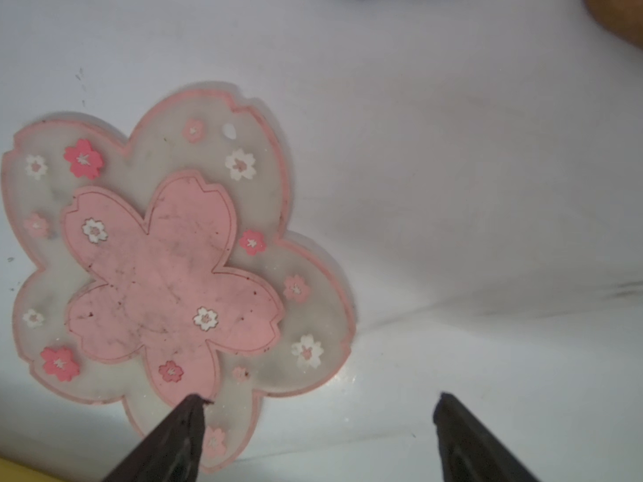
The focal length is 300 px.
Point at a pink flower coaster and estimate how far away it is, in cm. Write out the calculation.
Location: (170, 302)
Edge pixels: (94, 126), (239, 453)
Apparent span = sqrt((239 - 94)^2 + (453 - 126)^2) = 358 px
True span ≈ 14.7 cm
Distance from the camera = focal length * true span / apparent span = 300 * 14.7 / 358 = 12.3 cm
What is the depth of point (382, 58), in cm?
9.7
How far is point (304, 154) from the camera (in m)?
0.107
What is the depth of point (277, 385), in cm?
13.1
